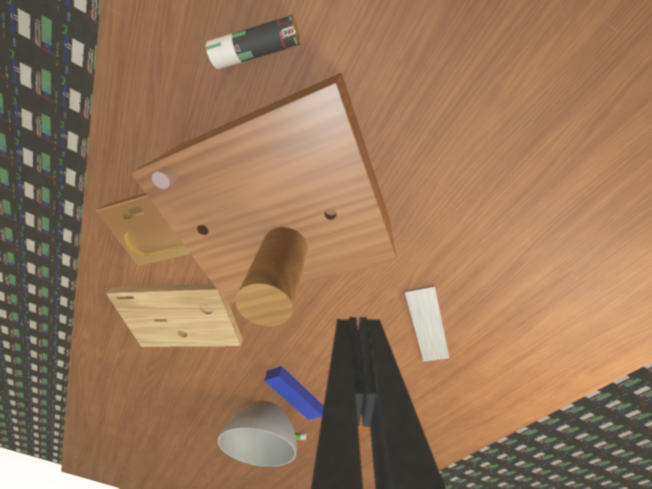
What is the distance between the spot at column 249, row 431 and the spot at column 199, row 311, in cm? 27
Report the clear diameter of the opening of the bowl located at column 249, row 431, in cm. 11
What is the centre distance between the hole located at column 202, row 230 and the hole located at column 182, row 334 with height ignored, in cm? 22
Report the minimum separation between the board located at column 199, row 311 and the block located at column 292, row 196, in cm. 5
